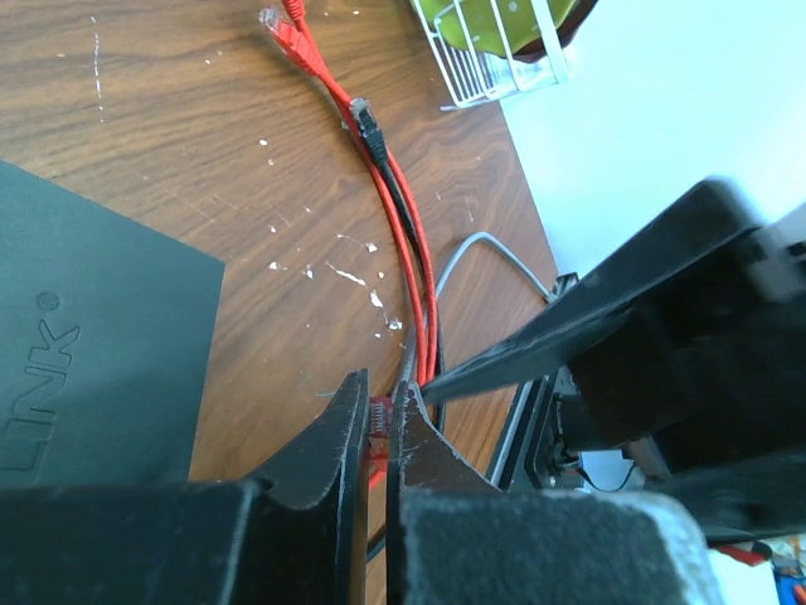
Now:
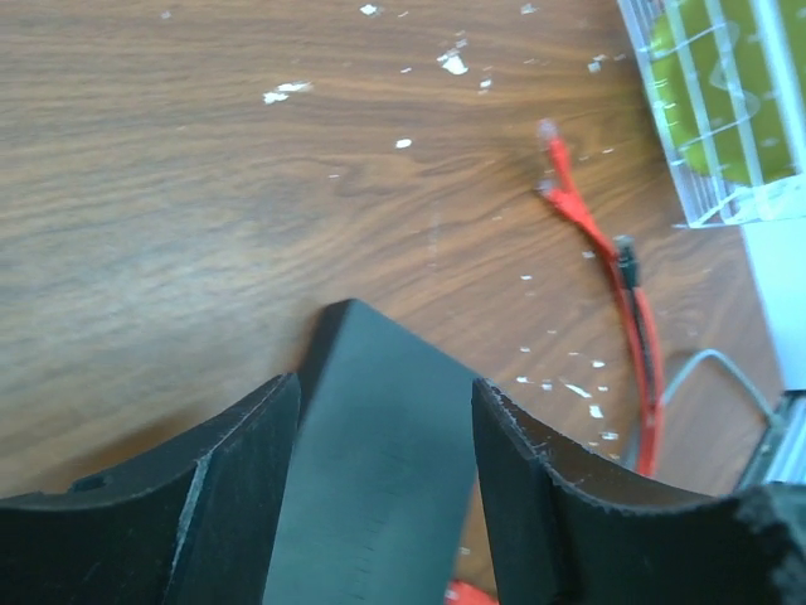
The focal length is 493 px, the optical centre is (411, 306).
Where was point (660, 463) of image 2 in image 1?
[454, 348]
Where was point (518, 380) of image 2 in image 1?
[270, 266]
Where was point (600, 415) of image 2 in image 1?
[380, 303]
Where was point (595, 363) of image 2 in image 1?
[367, 247]
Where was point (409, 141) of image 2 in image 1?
out of view
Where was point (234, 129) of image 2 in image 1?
out of view
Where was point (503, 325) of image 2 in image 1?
[235, 199]
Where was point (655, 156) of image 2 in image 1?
[413, 32]
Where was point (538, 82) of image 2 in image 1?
out of view
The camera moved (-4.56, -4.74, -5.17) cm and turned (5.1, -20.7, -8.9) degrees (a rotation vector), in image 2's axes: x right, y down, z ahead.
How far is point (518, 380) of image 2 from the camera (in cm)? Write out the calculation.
In image 1: (270, 266)
Lens distortion: small
Corrected for the turn = (270, 266) rotated by (-5.1, 20.7, 8.9) degrees = (456, 304)
Parallax in y = 304 - 380 = -76 px
Pixels from centre = 304 - 306 = -2 px
Depth = (focal length · move down - pixels from centre · move ahead) / parallax = (493 · (-4.74) - (-2) · (-5.17)) / (-76) = (-2336.82 - 10.34) / (-76) = -2347.16 / (-76) = 30.9 cm
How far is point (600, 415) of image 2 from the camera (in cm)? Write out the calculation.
In image 1: (380, 303)
Lens distortion: small
Corrected for the turn = (380, 303) rotated by (-5.1, 20.7, 8.9) degrees = (560, 358)
Parallax in y = 358 - 415 = -57 px
Pixels from centre = 358 - 306 = 52 px
Depth = (focal length · move down - pixels from centre · move ahead) / parallax = (493 · (-4.74) - 52 · (-5.17)) / (-57) = (-2336.82 - (-268.84)) / (-57) = -2067.98 / (-57) = 36.3 cm
